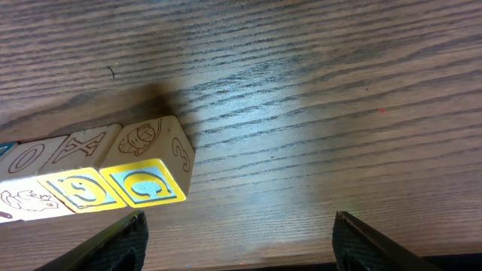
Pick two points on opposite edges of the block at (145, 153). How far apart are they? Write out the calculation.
Physical size ≈ 4.0 cm
Edge pixels: (141, 123), (154, 204)
Apparent size = √((154 − 141)² + (204 − 123)²) = 82 px
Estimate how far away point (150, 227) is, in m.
0.190
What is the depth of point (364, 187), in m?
0.158
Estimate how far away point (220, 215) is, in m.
0.179
